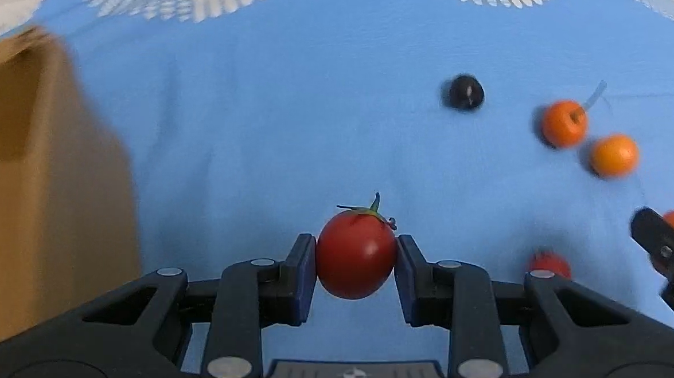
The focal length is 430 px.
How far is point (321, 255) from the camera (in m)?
0.135
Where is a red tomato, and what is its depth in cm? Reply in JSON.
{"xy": [355, 251], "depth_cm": 13.1}
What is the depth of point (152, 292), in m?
0.084
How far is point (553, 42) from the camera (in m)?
0.363
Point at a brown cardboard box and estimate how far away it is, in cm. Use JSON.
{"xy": [55, 181], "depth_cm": 14.5}
